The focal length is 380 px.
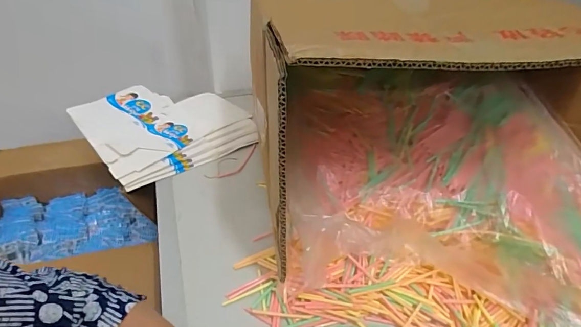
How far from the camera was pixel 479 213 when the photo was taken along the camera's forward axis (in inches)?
17.34

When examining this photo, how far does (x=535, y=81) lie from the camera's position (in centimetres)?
53.9

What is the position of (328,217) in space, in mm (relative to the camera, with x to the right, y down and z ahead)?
(38, 55, 381)

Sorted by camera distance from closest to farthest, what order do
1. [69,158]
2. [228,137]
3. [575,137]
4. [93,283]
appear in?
[93,283]
[575,137]
[228,137]
[69,158]

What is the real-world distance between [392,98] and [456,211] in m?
0.188

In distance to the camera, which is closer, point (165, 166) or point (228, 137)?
point (165, 166)

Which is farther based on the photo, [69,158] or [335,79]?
[69,158]

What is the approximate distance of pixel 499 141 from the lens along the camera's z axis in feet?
1.636

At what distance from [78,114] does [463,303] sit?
68.5 centimetres

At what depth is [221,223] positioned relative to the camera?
54.3 centimetres

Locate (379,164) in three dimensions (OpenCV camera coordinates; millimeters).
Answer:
(119, 1, 507)

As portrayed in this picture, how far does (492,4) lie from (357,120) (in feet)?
0.851

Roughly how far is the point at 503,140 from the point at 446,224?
145mm

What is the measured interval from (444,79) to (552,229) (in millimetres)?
244

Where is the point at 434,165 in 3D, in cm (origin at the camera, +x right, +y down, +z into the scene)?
(18.6, 0.2, 48.9)

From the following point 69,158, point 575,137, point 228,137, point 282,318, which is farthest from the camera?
point 69,158

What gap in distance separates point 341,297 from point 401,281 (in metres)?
0.075

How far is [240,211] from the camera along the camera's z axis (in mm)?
558

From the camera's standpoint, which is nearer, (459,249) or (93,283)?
(93,283)

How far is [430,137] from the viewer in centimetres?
51.5

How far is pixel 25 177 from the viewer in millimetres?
778

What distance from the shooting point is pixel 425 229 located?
454mm

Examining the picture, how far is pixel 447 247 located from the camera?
44.2 centimetres
